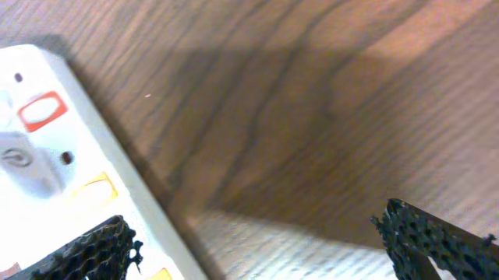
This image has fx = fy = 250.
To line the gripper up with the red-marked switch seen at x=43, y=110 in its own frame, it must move 3.1 centimetres up.
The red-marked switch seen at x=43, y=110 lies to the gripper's left.
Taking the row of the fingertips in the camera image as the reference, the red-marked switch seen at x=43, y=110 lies above it.
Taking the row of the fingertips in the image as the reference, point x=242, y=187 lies above it.
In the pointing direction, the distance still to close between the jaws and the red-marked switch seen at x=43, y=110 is 5.0 centimetres.
